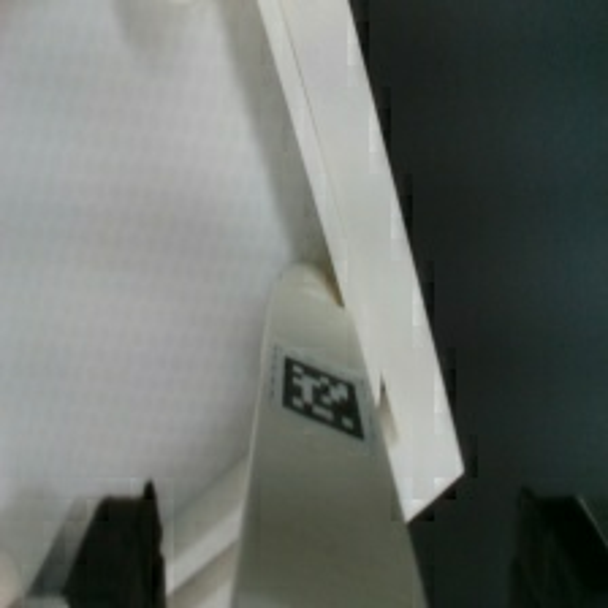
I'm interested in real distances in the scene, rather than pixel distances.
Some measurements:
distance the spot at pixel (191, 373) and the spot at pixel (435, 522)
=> 12 centimetres
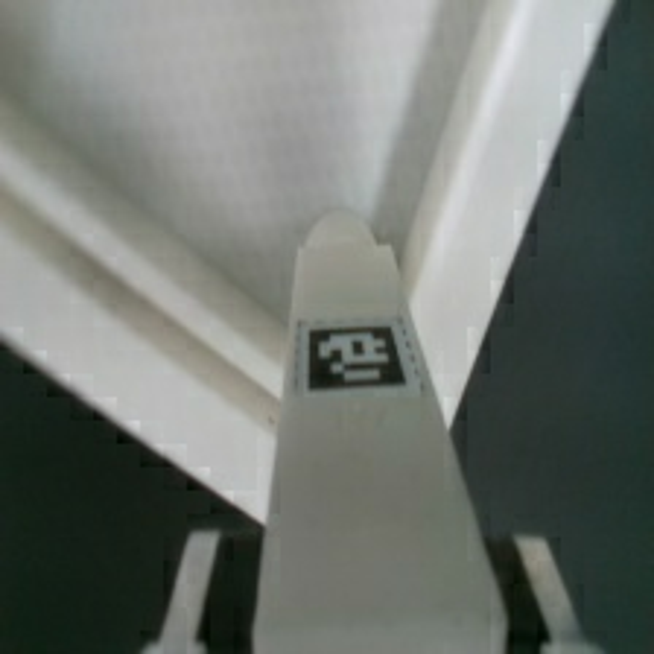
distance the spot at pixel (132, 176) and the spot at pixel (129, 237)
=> 2 centimetres
